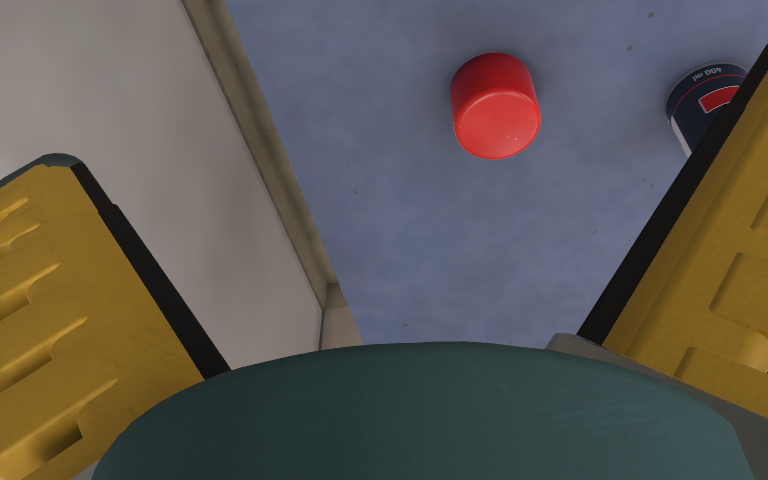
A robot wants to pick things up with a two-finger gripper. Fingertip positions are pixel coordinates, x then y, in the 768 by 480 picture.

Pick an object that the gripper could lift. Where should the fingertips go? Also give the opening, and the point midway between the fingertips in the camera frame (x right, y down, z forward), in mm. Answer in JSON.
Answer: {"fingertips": [[438, 115], [549, 90]], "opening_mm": 85, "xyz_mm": [84, -105, 497]}

